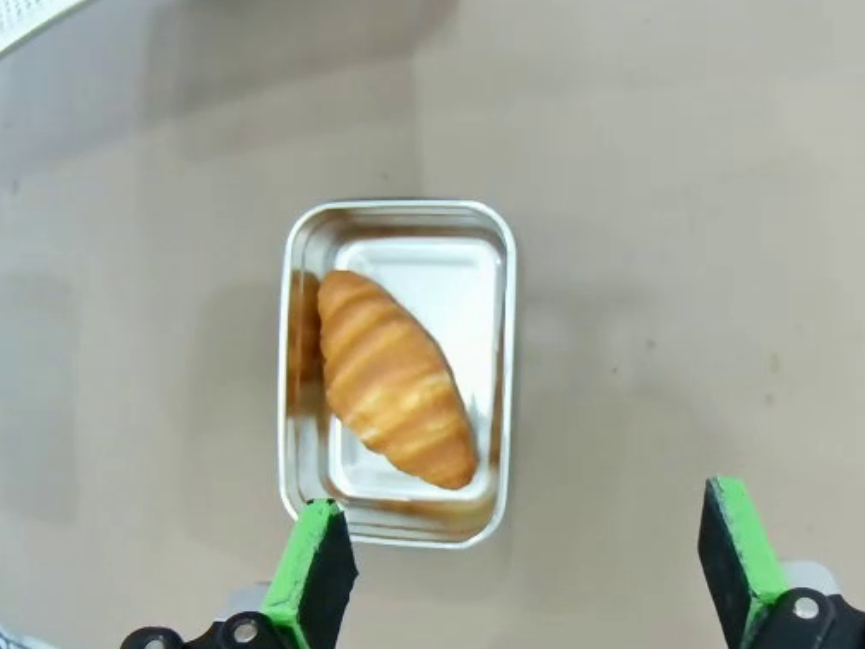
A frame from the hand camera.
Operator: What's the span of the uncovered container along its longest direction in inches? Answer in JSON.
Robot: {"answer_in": 8}
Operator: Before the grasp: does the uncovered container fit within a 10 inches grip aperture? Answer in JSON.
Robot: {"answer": true}
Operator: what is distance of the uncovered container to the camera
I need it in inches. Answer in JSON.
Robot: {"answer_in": 15}
